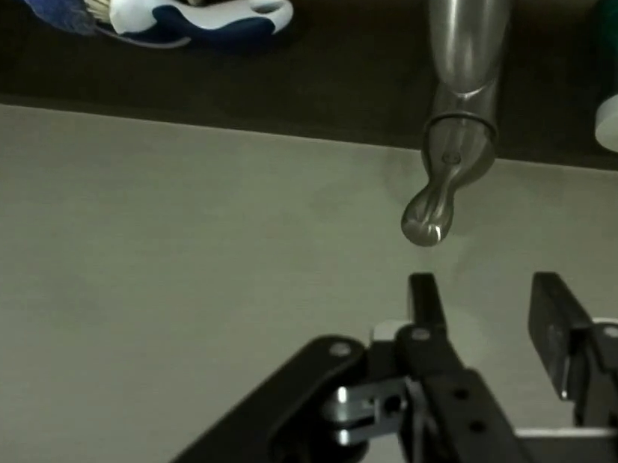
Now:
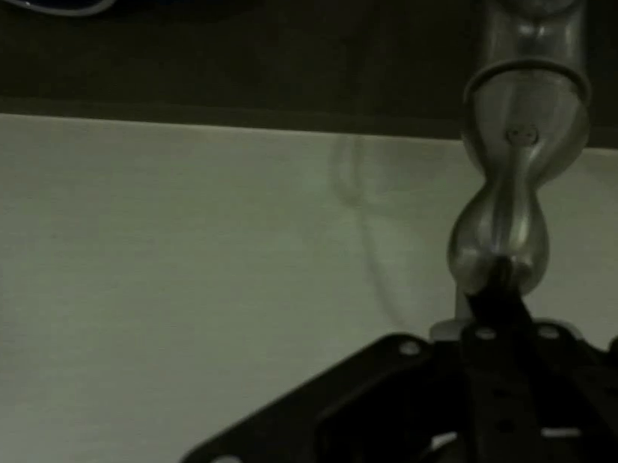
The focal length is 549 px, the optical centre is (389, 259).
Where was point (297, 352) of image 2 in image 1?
[308, 297]
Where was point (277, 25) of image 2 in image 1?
[303, 63]
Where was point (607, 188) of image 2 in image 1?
[528, 188]
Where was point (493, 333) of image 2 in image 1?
on the gripper
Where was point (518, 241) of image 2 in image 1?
[436, 217]
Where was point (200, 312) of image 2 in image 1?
[238, 266]
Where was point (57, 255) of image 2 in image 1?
[134, 221]
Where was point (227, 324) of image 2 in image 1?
[257, 276]
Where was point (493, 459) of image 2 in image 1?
on the gripper
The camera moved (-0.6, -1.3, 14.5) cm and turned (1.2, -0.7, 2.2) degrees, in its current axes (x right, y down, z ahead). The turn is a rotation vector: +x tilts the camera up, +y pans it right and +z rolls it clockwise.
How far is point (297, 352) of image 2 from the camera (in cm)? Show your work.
In image 1: (308, 297)
Lens distortion: small
With the camera's turn undone = (308, 297) rotated by (-1.2, 0.7, -2.2) degrees = (316, 311)
Disparity in y = 311 − 352 = -41 px
Pixels from centre = 311 − 259 = 52 px
Depth = (focal length × move down − pixels from centre × move ahead) / disparity = (549 × (-1.3) − 52 × 14.5) / (-41) = (-713.7 − 754) / (-41) = -1467.7 / (-41) = 35.8 cm
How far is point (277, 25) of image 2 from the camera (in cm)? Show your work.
In image 1: (303, 63)
Lens distortion: small
With the camera's turn undone = (303, 63) rotated by (-1.2, 0.7, -2.2) degrees = (303, 80)
Disparity in y = 80 − 25 = 55 px
Pixels from centre = 80 − 259 = -179 px
Depth = (focal length × move down − pixels from centre × move ahead) / disparity = (549 × (-1.3) − (-179) × 14.5) / 55 = (-713.7 − (-2595.5)) / 55 = 1881.8 / 55 = 34.2 cm
